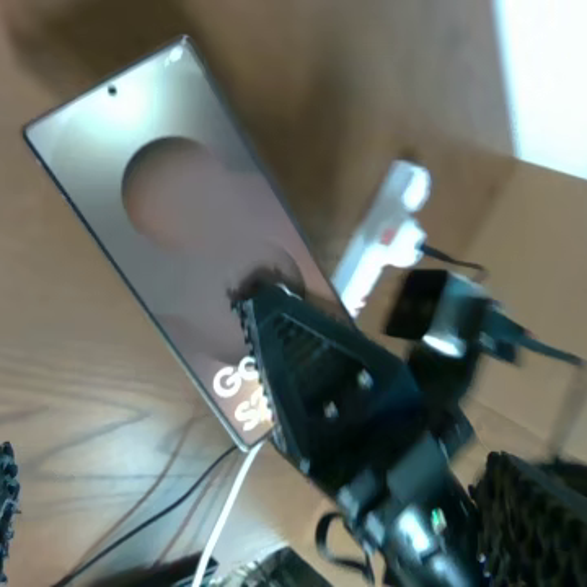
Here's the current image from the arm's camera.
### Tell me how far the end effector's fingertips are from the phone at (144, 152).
14.8 cm

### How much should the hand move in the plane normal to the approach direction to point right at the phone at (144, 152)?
left: 4.5 cm, up: 3.1 cm

